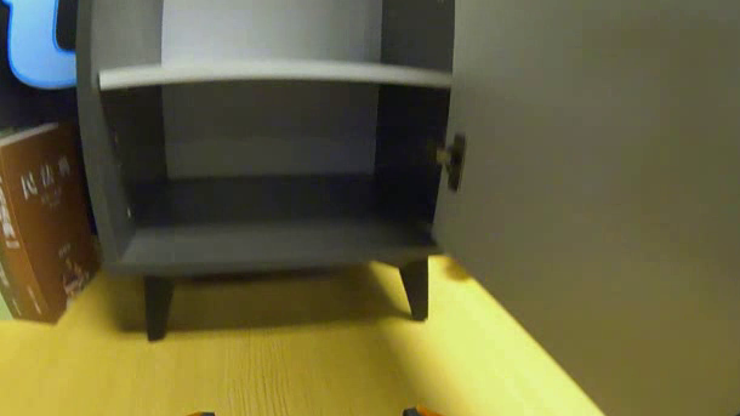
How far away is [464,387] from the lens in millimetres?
370

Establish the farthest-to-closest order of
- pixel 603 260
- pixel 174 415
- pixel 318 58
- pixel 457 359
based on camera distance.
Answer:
pixel 318 58 → pixel 457 359 → pixel 174 415 → pixel 603 260

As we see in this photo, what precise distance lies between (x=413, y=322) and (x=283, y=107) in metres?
0.418

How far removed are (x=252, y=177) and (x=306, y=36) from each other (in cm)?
28.3

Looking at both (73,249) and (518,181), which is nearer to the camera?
(518,181)

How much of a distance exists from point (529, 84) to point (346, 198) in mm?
329

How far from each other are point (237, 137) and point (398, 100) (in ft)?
0.867

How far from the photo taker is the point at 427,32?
447 millimetres

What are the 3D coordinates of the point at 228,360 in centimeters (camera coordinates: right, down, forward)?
(-14.8, 18.6, 36.5)

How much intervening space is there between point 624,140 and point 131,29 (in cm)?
47.9

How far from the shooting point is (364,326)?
0.456 m

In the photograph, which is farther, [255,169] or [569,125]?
[255,169]

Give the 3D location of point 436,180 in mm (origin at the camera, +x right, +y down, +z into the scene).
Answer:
(77, -37, 441)

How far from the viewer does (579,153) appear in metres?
0.237

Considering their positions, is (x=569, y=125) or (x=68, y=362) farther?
(x=68, y=362)

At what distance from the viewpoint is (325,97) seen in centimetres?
60.9

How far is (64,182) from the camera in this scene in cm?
40.8

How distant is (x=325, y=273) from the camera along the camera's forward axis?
56.7 cm

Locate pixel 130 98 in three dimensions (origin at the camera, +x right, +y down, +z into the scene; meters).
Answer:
(-0.267, -0.151, 0.368)

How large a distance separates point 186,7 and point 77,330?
1.855 ft

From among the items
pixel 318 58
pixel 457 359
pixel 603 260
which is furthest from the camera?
pixel 318 58

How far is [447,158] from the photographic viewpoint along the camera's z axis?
1.311 ft

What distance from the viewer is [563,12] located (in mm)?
223
